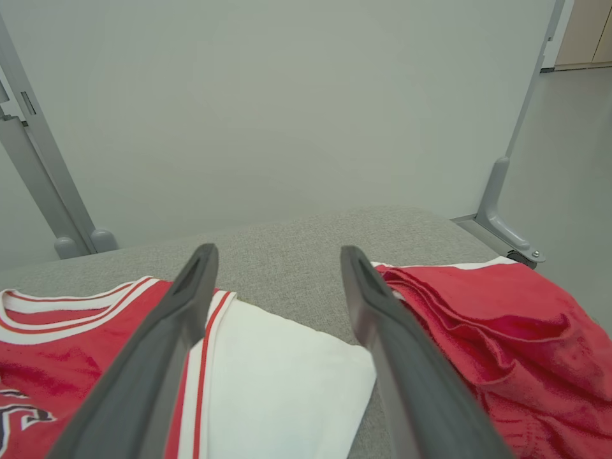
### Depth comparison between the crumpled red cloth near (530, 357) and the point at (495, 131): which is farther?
the point at (495, 131)

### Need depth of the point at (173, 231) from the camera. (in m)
about 0.619 m

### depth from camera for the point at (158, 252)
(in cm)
about 33.2 cm

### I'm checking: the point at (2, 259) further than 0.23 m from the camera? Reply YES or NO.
YES

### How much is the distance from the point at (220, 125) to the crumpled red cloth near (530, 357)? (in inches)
about 20.7 in

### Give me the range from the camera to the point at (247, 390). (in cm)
about 19.7 cm

